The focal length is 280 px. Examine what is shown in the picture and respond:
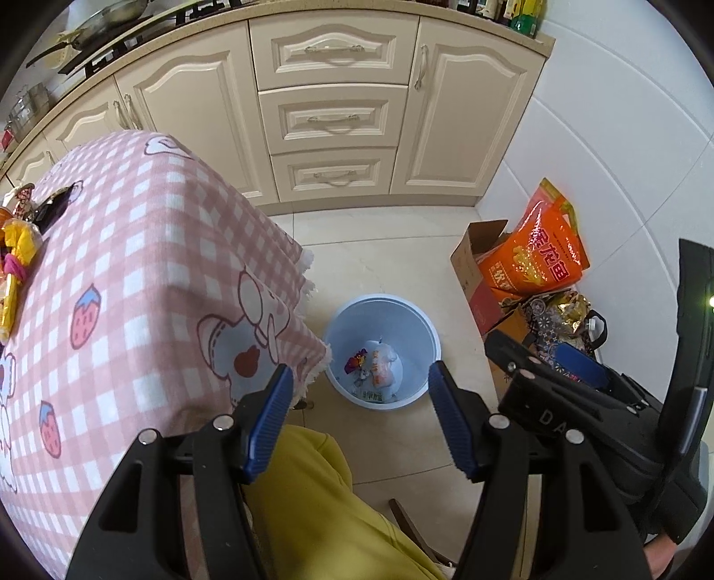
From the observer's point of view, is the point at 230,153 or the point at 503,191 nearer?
the point at 230,153

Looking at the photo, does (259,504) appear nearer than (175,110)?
Yes

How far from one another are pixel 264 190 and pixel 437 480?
1081 mm

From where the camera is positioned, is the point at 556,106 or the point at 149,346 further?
the point at 556,106

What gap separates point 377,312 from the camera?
64.3 cm

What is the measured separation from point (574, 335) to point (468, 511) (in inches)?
23.47

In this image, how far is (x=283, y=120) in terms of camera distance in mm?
628

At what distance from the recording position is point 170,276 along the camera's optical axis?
98 mm

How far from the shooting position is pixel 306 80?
52.8cm

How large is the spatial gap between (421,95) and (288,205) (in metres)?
0.606

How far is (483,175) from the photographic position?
0.904m

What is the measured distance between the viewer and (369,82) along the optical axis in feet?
1.820

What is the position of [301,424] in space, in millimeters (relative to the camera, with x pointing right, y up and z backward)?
(-161, -350, -701)

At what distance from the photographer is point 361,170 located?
849 millimetres

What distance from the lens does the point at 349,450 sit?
67.9 centimetres

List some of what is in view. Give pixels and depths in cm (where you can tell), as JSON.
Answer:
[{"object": "clear plastic bag", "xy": [379, 370]}, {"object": "pink checked cloth", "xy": [134, 277], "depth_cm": 9.0}, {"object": "light blue bin", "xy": [420, 321], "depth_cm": 59.1}]

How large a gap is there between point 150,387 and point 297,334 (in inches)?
6.46

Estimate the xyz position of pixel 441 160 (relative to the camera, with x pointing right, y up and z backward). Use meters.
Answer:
(0.283, 0.477, -0.838)
